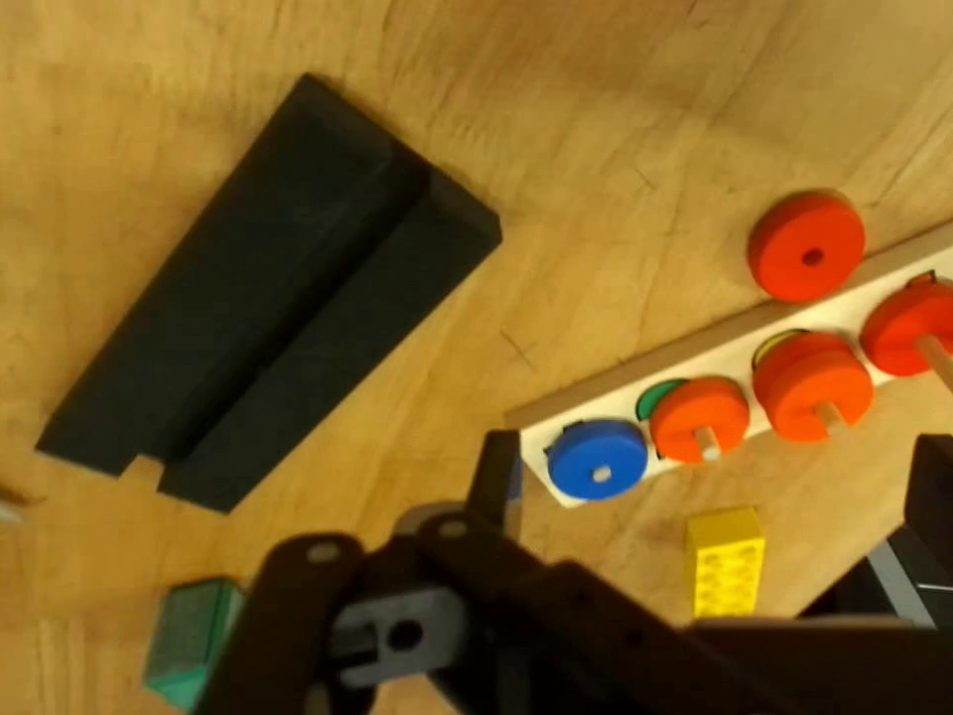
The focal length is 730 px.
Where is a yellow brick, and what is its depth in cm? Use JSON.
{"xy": [722, 532], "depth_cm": 33.2}
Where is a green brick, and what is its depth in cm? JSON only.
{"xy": [202, 604], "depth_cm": 30.4}
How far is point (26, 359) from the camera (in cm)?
22.3
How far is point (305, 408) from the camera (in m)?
0.236
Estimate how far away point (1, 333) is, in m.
0.215
